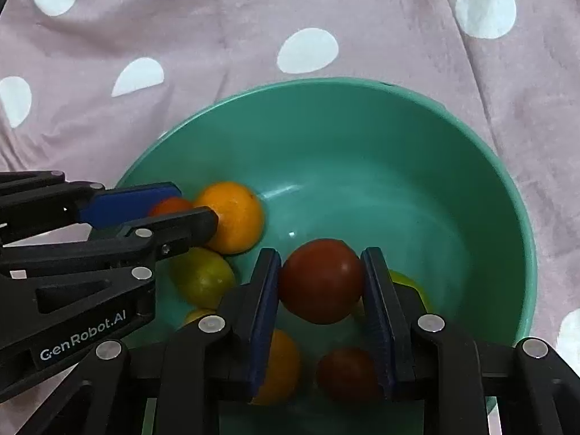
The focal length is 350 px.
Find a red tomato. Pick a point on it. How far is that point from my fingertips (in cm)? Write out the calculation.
Where the fingertips would meet: pixel (324, 264), depth ≈ 12.9 cm
Red tomato: pixel (322, 279), depth ≈ 11.0 cm
Ahead = object depth − fingertip depth = 11.0 − 12.9 = -1.9 cm
Right of the fingertips ≈ -0.1 cm
Down from the fingertips ≈ 0.0 cm
Straight-line distance = √(ahead² + right² + down²) = √((-1.9)² + (-0.1)² + 0.0²) = 1.9 cm
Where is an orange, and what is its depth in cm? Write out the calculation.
Position in the image: (239, 212)
Opposite edges: (220, 183), (242, 252)
Apparent size = √((242 − 220)² + (252 − 183)²) = 72 px
Real size ≈ 4.4 cm
Distance from the camera = focal length × real size / apparent size = 350 × 4.4 / 72 = 21.4 cm
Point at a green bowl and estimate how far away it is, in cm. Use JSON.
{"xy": [366, 164], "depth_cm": 21.8}
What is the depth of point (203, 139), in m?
0.203
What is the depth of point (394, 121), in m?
0.189
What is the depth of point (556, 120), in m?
0.251
